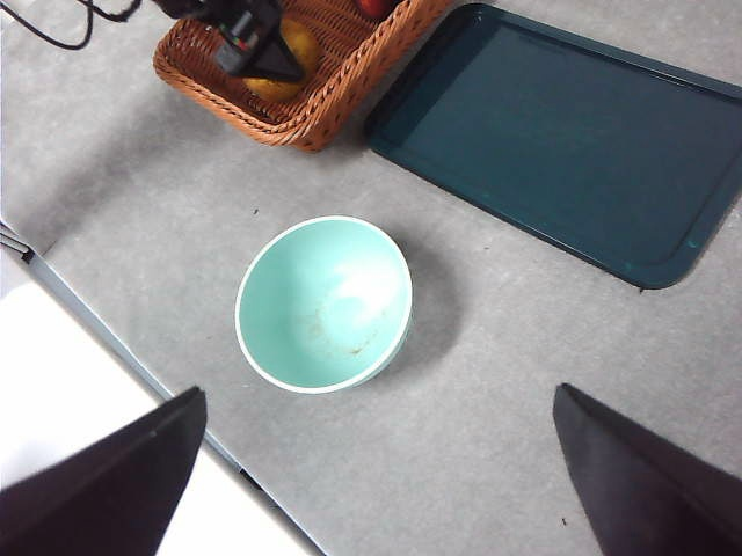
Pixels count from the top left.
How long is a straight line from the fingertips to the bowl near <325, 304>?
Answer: Close to 273 millimeters.
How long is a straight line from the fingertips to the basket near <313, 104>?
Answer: Close to 313 millimeters.
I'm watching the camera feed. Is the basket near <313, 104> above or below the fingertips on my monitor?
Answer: The basket near <313, 104> appears above the fingertips in the picture.
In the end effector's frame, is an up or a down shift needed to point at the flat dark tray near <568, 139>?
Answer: Go up.
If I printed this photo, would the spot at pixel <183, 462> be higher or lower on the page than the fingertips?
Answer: In the photo, the spot at pixel <183, 462> appears lower than the fingertips.
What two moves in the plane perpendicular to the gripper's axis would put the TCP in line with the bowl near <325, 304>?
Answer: The gripper should go 42 millimeters to the left and 89 millimeters down.
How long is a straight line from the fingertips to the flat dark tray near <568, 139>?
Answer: Close to 327 millimeters.
